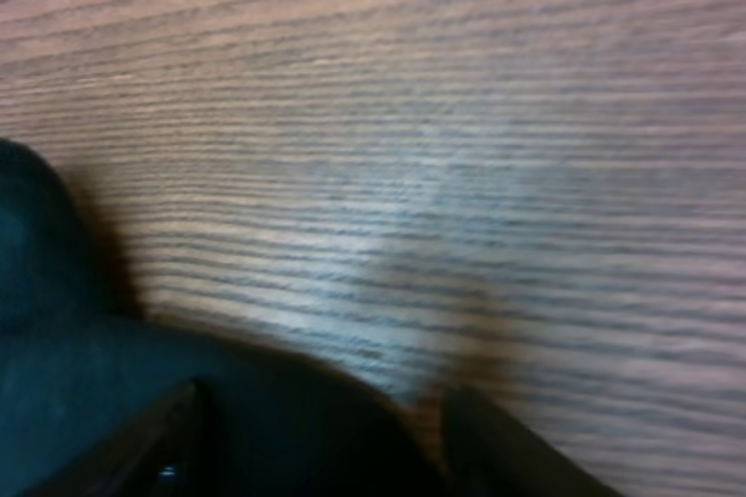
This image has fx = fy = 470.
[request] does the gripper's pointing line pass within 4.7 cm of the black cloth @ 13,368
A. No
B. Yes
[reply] A. No
